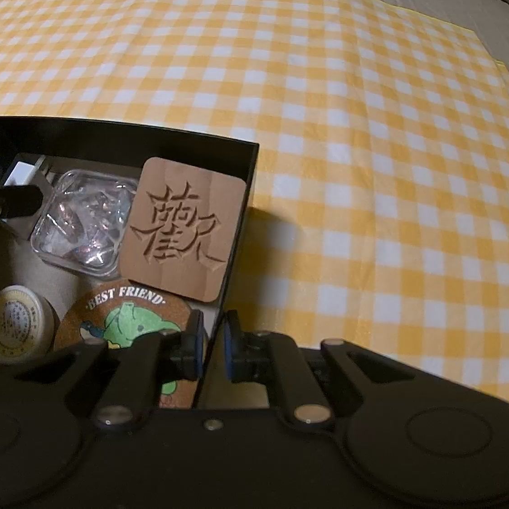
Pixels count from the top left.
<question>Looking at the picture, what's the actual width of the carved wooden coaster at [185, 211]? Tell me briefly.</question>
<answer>6.3 cm or so.</answer>
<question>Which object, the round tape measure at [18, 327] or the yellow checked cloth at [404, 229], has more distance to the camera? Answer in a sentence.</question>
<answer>My answer is the yellow checked cloth.</answer>
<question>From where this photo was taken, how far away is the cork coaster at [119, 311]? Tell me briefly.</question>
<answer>19.6 cm.</answer>
